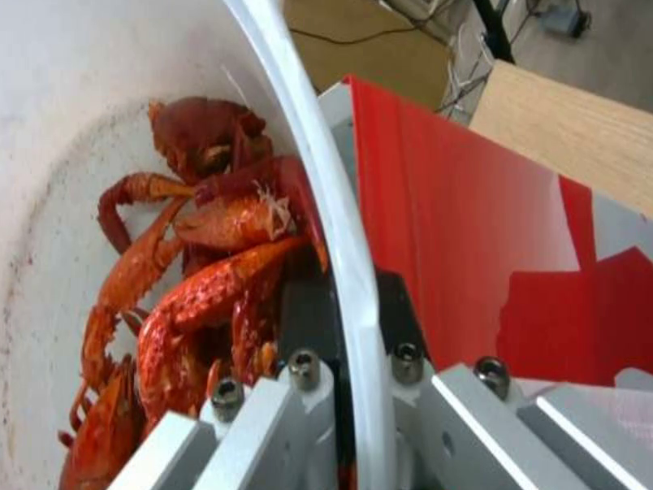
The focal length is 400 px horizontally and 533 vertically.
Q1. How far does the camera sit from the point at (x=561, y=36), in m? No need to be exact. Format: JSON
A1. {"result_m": 1.36}

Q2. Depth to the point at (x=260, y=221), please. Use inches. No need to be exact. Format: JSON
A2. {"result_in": 5}

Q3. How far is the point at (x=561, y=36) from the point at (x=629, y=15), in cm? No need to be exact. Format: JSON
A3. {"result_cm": 19}

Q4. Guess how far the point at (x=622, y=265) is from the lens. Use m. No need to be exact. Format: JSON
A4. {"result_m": 0.26}

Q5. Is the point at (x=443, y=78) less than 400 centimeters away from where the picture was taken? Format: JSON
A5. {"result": true}

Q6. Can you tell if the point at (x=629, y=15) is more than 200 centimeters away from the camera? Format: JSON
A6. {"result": false}

